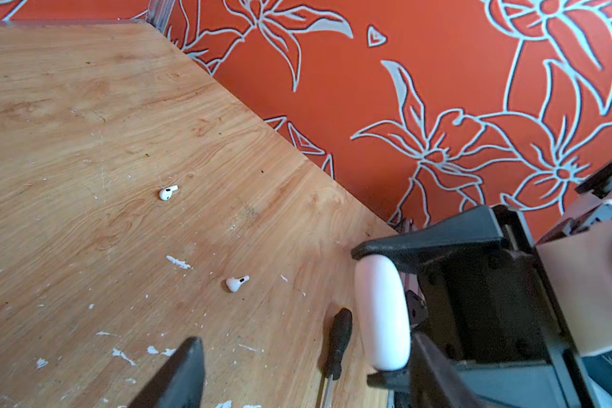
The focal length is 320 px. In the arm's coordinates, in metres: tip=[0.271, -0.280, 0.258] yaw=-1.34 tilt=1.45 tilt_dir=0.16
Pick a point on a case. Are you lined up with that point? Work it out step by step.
Case: pixel (381, 314)
Where the gripper would land, going straight down: below the picture
Offset right in the picture ~ 0.045 m
Offset up in the picture ~ 0.030 m
Picture right, in the arm's axes = (cos(yaw), sin(yaw)) = (cos(-1.34), sin(-1.34)) = (0.229, -0.973)
Picture up, in the arm's axes = (-sin(yaw), cos(yaw)) = (0.973, 0.229)
Move = offset right * picture right + offset up * picture up = 0.045 * (0.229, -0.973) + 0.030 * (0.973, 0.229) = (0.039, -0.037) m
New position = tip + move = (0.271, -0.280) + (0.039, -0.037) = (0.310, -0.317) m
Length of the move = sqrt(0.039**2 + (-0.037)**2) = 0.054 m
Lined up (within 0.02 m)? 0.054 >= 0.02, so no
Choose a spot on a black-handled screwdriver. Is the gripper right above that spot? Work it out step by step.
Black-handled screwdriver: pixel (336, 344)
Where the gripper would land, going straight down: below the picture
Offset right in the picture ~ 0.181 m
Offset up in the picture ~ 0.156 m
Picture right, in the arm's axes = (cos(yaw), sin(yaw)) = (cos(-1.34), sin(-1.34)) = (0.229, -0.973)
Picture up, in the arm's axes = (-sin(yaw), cos(yaw)) = (0.973, 0.229)
Move = offset right * picture right + offset up * picture up = 0.181 * (0.229, -0.973) + 0.156 * (0.973, 0.229) = (0.193, -0.140) m
New position = tip + move = (0.271, -0.280) + (0.193, -0.140) = (0.464, -0.420) m
Length of the move = sqrt(0.193**2 + (-0.140)**2) = 0.238 m
Lined up (within 0.02 m)? 0.238 >= 0.02, so no
